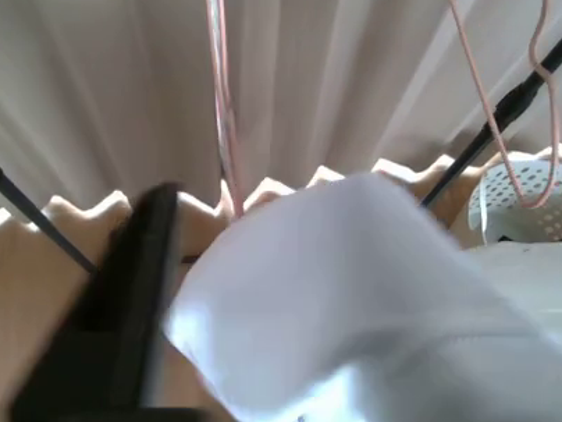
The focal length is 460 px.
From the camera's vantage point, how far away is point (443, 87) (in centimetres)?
114.5

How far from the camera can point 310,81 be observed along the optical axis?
959 millimetres

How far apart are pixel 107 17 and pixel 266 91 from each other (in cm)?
38.8

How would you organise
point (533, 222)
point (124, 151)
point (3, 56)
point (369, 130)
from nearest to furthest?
1. point (3, 56)
2. point (124, 151)
3. point (369, 130)
4. point (533, 222)

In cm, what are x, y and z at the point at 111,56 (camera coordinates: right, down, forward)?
(-30.6, -28.1, 79.7)

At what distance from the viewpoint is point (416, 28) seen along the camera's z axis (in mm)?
880

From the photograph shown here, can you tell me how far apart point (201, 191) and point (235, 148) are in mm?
267

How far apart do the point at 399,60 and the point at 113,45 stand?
1.863ft

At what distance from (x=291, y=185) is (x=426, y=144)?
16.03 inches

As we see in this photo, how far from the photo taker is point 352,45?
92.7 cm

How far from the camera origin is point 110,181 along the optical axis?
123.9cm

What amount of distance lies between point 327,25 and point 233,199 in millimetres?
597

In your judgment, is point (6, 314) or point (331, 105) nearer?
point (331, 105)

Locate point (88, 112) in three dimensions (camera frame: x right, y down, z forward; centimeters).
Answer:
(-40.4, -20.8, 91.9)

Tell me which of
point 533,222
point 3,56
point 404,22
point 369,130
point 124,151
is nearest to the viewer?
point 3,56

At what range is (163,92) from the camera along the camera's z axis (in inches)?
36.58

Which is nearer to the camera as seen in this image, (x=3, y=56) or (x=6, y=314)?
(x=3, y=56)

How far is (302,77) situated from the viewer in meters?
0.96

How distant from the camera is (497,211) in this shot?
4.692 ft

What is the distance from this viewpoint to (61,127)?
0.97 meters

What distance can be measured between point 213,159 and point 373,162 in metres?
0.46

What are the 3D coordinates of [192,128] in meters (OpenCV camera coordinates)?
(-0.209, -0.194, 1.059)

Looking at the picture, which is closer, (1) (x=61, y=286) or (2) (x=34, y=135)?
(2) (x=34, y=135)
